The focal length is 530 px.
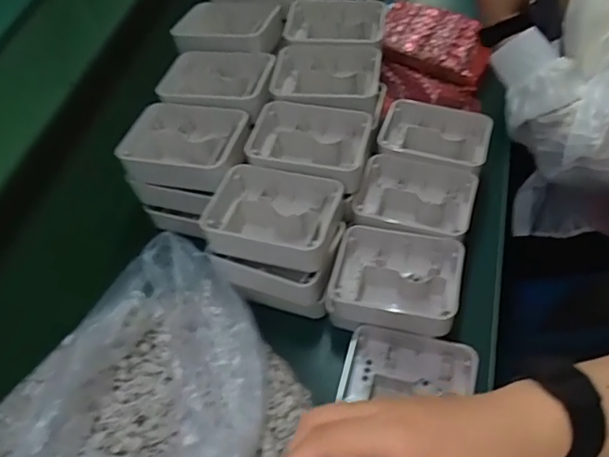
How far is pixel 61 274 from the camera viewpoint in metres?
1.261

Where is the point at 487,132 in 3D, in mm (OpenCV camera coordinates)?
(228, -120, 645)

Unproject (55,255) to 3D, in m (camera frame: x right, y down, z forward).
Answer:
(-0.561, 0.060, 1.245)

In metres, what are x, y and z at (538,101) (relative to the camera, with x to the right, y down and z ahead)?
(0.293, -0.159, 0.645)

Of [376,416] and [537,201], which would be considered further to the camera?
[537,201]

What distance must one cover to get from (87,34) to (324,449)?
1.096 m

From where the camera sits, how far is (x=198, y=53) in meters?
0.687

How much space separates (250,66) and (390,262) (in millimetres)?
310

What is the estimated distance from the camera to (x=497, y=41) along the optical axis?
687 mm

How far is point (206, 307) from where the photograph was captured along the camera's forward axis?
1.783ft

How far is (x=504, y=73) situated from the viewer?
0.670 metres

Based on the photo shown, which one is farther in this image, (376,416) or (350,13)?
(350,13)

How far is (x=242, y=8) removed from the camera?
72.0cm

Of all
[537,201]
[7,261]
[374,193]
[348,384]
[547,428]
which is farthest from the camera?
[7,261]

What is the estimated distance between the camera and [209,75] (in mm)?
673

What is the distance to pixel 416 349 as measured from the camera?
1.868 feet

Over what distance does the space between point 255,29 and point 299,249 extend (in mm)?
316

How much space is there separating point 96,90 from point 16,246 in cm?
37.6

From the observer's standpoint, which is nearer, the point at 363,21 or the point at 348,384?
the point at 348,384

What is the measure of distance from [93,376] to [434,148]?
0.466 meters

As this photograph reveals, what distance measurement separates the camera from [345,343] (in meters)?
0.612

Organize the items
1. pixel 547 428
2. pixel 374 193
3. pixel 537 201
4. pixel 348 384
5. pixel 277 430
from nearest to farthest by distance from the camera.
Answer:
1. pixel 547 428
2. pixel 277 430
3. pixel 348 384
4. pixel 374 193
5. pixel 537 201

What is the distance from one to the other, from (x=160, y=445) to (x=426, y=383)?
0.886 feet
